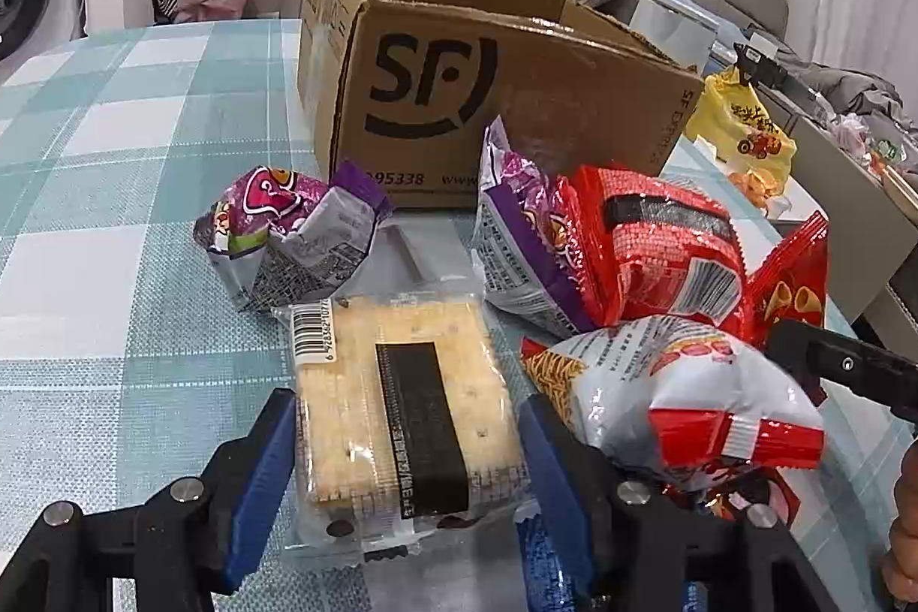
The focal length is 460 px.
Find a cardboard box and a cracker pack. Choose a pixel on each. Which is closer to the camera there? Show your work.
Cardboard box: at (500, 103), depth ≈ 19.2 cm
Cracker pack: at (401, 405), depth ≈ 11.3 cm
Comparison: 11.3 < 19.2
Answer: cracker pack
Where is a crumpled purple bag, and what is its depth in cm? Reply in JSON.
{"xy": [288, 239], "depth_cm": 13.9}
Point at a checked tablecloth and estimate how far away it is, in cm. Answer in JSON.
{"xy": [47, 277], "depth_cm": 16.0}
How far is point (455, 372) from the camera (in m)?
0.12
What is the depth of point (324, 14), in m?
0.20
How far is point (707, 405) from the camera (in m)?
0.09
